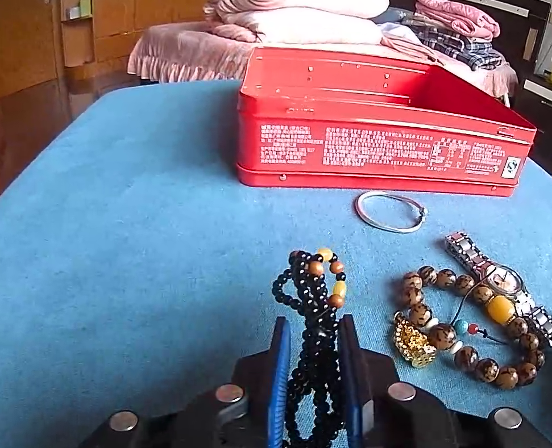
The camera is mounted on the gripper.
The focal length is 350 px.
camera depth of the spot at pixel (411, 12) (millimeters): 2320
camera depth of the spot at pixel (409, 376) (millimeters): 136
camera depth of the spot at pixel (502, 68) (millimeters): 1707
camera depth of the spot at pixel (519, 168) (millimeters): 248
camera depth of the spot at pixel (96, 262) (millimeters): 190
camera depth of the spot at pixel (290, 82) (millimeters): 426
